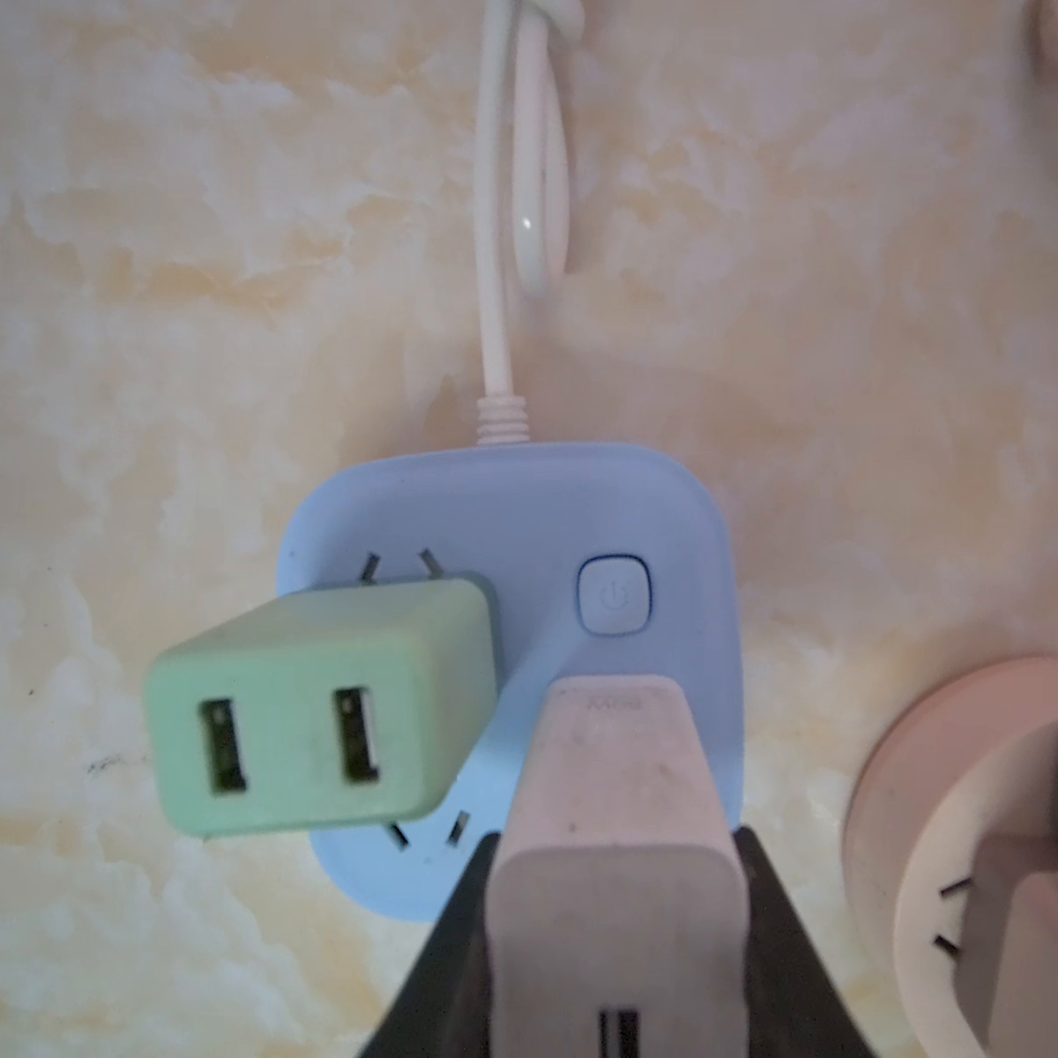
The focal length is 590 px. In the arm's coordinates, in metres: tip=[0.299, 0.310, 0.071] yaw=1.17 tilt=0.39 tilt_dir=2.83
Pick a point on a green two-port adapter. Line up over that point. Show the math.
Green two-port adapter: at (313, 706)
Spot straight below the gripper: (607, 870)
Gap right in the picture ~ -0.039 m
Gap up in the picture ~ 0.030 m
Picture right, in the arm's axes = (cos(yaw), sin(yaw)) = (cos(1.17), sin(1.17)) = (0.390, 0.921)
Picture up, in the arm's axes = (-sin(yaw), cos(yaw)) = (-0.921, 0.390)
Move = gap right * picture right + gap up * picture up = -0.039 * (0.390, 0.921) + 0.030 * (-0.921, 0.390) = (-0.043, -0.024) m
Goal = tip + move = (0.299, 0.310) + (-0.043, -0.024) = (0.256, 0.286) m
Length of the move = sqrt((-0.043)**2 + (-0.024)**2) = 0.049 m
Already lined up (within 0.02 m)? 0.049 >= 0.02, so no
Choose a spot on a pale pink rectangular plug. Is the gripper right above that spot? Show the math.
Pale pink rectangular plug: at (611, 761)
Spot straight below the gripper: (607, 870)
Gap right in the picture ~ 0.001 m
Gap up in the picture ~ 0.018 m
Picture right, in the arm's axes = (cos(yaw), sin(yaw)) = (cos(1.17), sin(1.17)) = (0.390, 0.921)
Picture up, in the arm's axes = (-sin(yaw), cos(yaw)) = (-0.921, 0.390)
Move = gap right * picture right + gap up * picture up = 0.001 * (0.390, 0.921) + 0.018 * (-0.921, 0.390) = (-0.016, 0.008) m
Goal = tip + move = (0.299, 0.310) + (-0.016, 0.008) = (0.283, 0.318) m
Length of the move = sqrt((-0.016)**2 + 0.008**2) = 0.018 m
Lined up (within 0.02 m)? 0.018 < 0.02, so yes
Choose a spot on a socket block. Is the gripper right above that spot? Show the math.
Socket block: at (633, 512)
Spot straight below the gripper: (607, 870)
Gap right in the picture ~ 0.004 m
Gap up in the picture ~ 0.052 m
Picture right, in the arm's axes = (cos(yaw), sin(yaw)) = (cos(1.17), sin(1.17)) = (0.390, 0.921)
Picture up, in the arm's axes = (-sin(yaw), cos(yaw)) = (-0.921, 0.390)
Move = gap right * picture right + gap up * picture up = 0.004 * (0.390, 0.921) + 0.052 * (-0.921, 0.390) = (-0.046, 0.024) m
Goal = tip + move = (0.299, 0.310) + (-0.046, 0.024) = (0.253, 0.334) m
Length of the move = sqrt((-0.046)**2 + 0.024**2) = 0.052 m
Lined up (within 0.02 m)? 0.052 >= 0.02, so no
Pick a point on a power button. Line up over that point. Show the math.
Power button: at (613, 596)
Spot straight below the gripper: (607, 870)
Gap right in the picture ~ 0.000 m
Gap up in the picture ~ 0.036 m
Picture right, in the arm's axes = (cos(yaw), sin(yaw)) = (cos(1.17), sin(1.17)) = (0.390, 0.921)
Picture up, in the arm's axes = (-sin(yaw), cos(yaw)) = (-0.921, 0.390)
Move = gap right * picture right + gap up * picture up = 0.000 * (0.390, 0.921) + 0.036 * (-0.921, 0.390) = (-0.033, 0.014) m
Goal = tip + move = (0.299, 0.310) + (-0.033, 0.014) = (0.266, 0.324) m
Length of the move = sqrt((-0.033)**2 + 0.014**2) = 0.036 m
Already lined up (within 0.02 m)? 0.036 >= 0.02, so no
